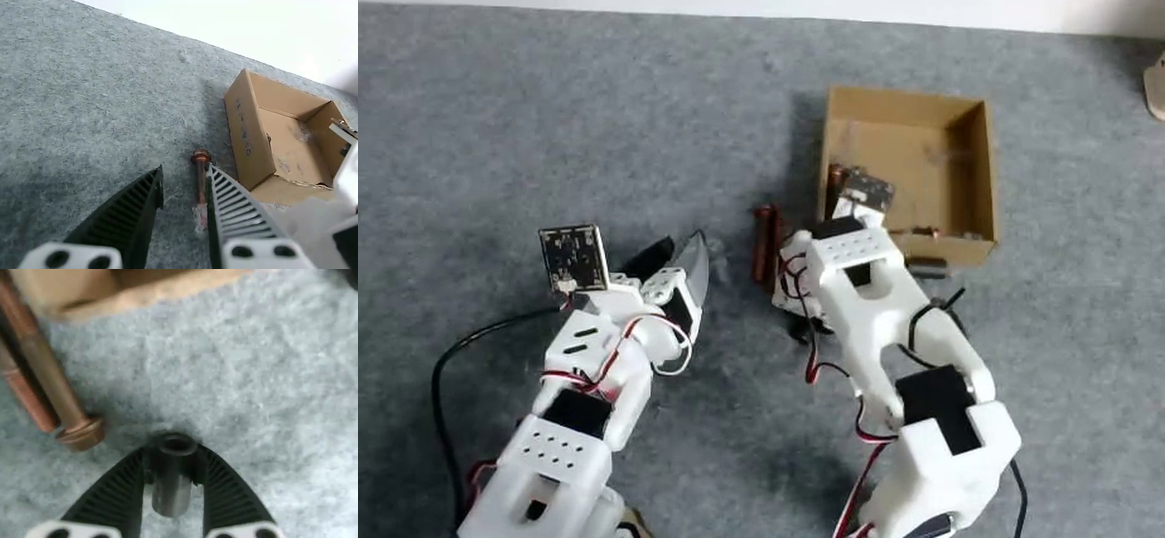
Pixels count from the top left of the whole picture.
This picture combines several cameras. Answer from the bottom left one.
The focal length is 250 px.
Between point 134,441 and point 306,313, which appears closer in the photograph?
point 306,313

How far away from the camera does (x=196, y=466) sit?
10.9 centimetres

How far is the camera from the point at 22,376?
9.9 cm

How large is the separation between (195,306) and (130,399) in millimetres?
45

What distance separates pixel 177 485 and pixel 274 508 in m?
0.056

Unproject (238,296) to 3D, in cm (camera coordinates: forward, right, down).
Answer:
(8.9, 1.8, -3.8)

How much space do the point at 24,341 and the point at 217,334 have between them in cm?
7.1

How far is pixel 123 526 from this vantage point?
0.263 ft

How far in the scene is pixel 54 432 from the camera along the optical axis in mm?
112

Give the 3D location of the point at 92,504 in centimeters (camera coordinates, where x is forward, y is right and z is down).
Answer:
(8.5, -3.2, 3.4)

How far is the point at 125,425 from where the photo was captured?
0.364 feet

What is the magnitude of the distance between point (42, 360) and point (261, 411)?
0.089m

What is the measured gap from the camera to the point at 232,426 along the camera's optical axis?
0.110m

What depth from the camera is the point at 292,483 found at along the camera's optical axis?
12.1cm

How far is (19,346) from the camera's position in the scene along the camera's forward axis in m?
0.097

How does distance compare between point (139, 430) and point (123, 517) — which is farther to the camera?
point (139, 430)
